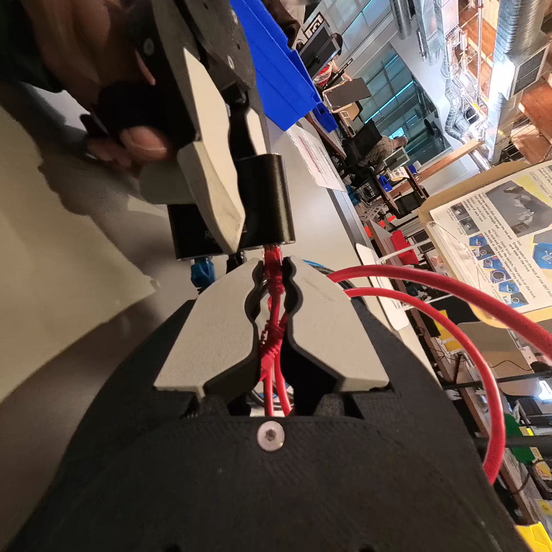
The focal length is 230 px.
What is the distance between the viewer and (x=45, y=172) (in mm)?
148

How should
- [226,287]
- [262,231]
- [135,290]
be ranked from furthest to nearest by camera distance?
[135,290] > [262,231] > [226,287]

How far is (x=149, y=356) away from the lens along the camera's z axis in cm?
7.2

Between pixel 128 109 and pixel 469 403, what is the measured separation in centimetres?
194.8

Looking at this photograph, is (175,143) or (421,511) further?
(175,143)

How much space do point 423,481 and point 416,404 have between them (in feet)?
0.061

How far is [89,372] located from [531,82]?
542.3 centimetres

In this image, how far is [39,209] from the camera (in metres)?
0.137

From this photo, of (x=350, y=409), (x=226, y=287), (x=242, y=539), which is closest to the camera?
(x=242, y=539)

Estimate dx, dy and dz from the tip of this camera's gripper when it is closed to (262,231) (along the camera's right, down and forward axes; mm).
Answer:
(-7, -16, -14)

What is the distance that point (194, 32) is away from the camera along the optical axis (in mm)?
109

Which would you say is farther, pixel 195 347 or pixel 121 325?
pixel 121 325

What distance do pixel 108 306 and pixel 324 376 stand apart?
138 mm

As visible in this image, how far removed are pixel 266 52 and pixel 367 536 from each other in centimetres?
57.0

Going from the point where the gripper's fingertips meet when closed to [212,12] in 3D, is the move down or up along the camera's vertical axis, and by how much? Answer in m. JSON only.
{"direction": "up", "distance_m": 0.127}

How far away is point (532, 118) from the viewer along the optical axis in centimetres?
407.0

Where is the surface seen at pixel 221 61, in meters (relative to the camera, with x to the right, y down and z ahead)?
(-0.029, -0.114, 0.123)

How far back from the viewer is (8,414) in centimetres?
9.7

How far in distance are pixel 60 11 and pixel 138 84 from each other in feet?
0.146

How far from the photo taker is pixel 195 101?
0.104 m

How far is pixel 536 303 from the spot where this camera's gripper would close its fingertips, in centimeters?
60.9

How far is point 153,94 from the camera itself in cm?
11.5

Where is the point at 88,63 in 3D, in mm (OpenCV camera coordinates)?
(-98, -110, 120)

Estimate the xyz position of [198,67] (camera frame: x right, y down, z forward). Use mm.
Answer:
(-37, -98, 109)

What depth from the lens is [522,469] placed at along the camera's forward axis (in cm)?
156.9

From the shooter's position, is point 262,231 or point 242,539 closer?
point 242,539

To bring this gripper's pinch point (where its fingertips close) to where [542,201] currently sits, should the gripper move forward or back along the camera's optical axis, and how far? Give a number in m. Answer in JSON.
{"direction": "forward", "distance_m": 0.343}
